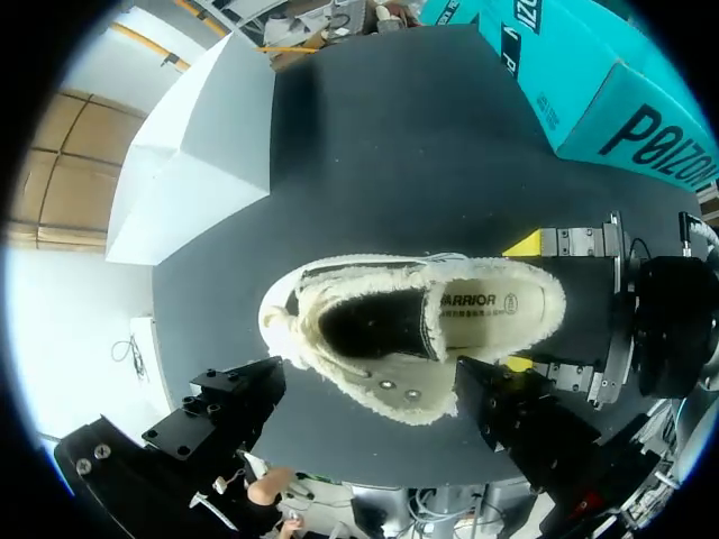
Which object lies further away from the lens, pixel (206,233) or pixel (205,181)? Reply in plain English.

The farther one is pixel (206,233).

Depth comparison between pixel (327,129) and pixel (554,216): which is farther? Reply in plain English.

That would be pixel (327,129).

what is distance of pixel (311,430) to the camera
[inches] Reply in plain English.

I'd estimate 9.4 inches.

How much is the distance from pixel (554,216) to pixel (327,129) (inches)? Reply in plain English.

Roughly 10.8 inches.

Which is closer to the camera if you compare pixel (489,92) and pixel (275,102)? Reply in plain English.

That would be pixel (489,92).

